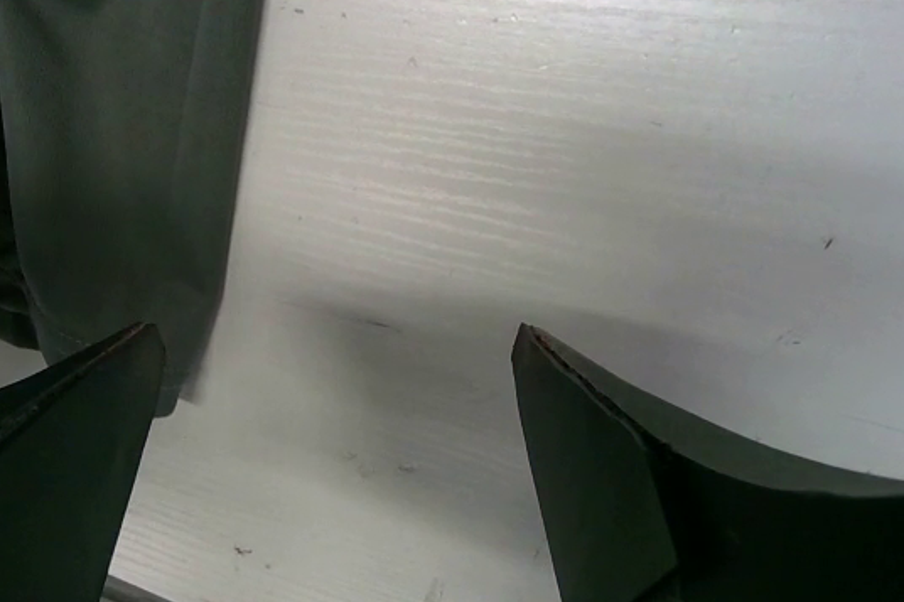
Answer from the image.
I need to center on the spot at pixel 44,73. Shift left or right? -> Left.
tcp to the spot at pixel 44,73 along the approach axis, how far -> 9.9 cm.
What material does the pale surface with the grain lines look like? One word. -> Wood
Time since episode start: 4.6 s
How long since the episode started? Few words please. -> 4.6 seconds
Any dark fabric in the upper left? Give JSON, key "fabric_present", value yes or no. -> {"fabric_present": "yes"}
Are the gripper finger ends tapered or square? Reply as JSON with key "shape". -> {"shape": "tapered"}
